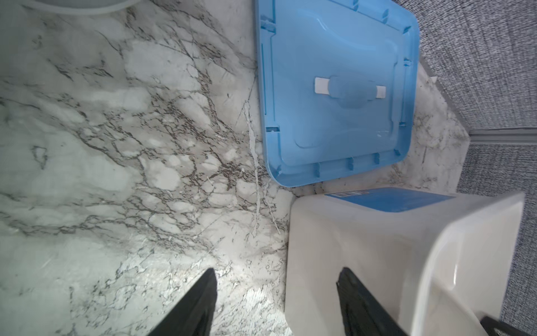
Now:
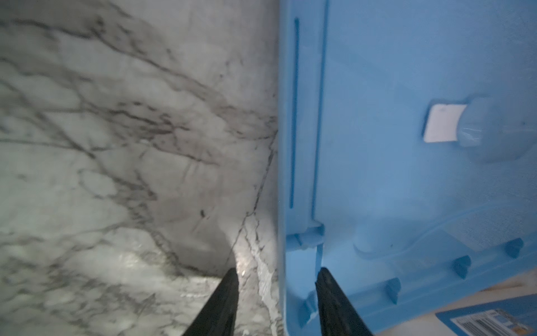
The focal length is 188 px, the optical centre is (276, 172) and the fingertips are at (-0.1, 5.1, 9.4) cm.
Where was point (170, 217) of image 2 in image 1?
[215, 93]
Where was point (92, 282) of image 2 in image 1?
[182, 115]
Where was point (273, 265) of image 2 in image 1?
[256, 132]
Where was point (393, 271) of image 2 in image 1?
[315, 159]
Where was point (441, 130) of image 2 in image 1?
[321, 88]
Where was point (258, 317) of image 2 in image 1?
[249, 162]
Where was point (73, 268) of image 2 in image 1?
[176, 105]
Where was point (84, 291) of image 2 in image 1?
[178, 118]
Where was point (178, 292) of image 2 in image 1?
[215, 133]
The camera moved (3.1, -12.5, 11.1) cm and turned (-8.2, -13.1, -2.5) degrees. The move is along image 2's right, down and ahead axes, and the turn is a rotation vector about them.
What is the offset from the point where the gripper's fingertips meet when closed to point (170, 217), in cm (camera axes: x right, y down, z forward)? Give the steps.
Match in image 1: (215, 93)
Lens distortion: small, but non-square pixels can throw off triangulation
Depth by eye ≈ 8.1 cm
Right of the camera = (x - centre x) · depth / focal length = (170 - 276) · 8.1 / 188 = -4.6 cm
Down from the camera = (y - centre y) · depth / focal length = (217 - 172) · 8.1 / 188 = 1.9 cm
From the fingertips = (right, down, depth) - fingertips = (-4.6, 1.9, 8.1) - (-0.1, 5.1, 9.4) = (-4.5, -3.2, -1.3) cm
Between the fingers? no
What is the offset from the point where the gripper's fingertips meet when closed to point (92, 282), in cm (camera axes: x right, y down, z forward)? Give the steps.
Match in image 1: (182, 115)
Lens distortion: small
With the camera's turn undone = (182, 115) rotated by (8.2, 13.1, 2.5) degrees = (230, 87)
Disparity in y = 87 - 282 = -195 px
Pixels from centre = 87 - 172 = -85 px
Depth = (focal length · move down - pixels from centre · move ahead) / disparity = (188 · (-12.5) - (-85) · 11.1) / (-195) = (-2350 - (-943.5)) / (-195) = -1406.5 / (-195) = 7.2 cm
Right of the camera ≈ -7.1 cm
Down from the camera ≈ 4.0 cm
From the fingertips = (right, down, depth) - fingertips = (-7.1, 4.0, 7.2) - (-0.1, 5.1, 9.4) = (-7.0, -1.1, -2.2) cm
Between the fingers? no
